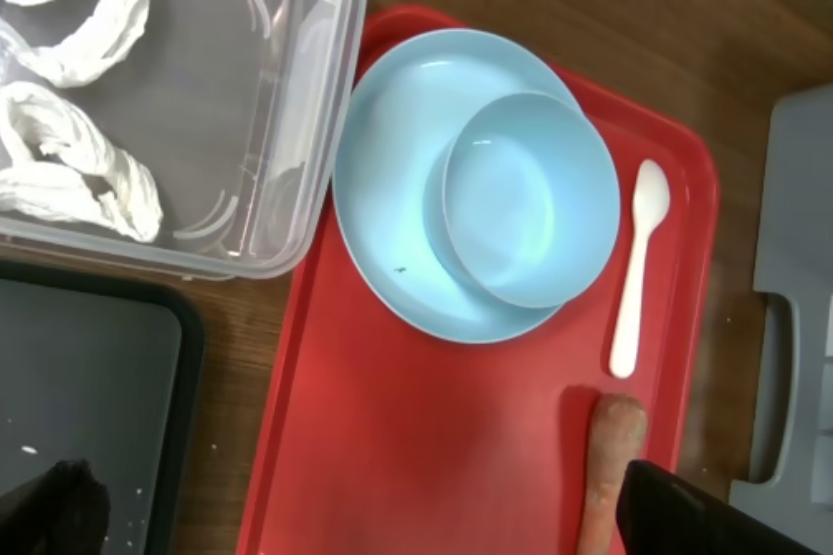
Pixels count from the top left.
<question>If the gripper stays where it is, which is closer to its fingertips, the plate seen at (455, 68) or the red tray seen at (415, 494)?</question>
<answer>the red tray</answer>
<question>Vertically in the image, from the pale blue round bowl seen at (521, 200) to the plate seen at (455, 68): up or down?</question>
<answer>up</answer>
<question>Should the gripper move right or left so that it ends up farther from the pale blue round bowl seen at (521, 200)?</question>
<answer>left</answer>
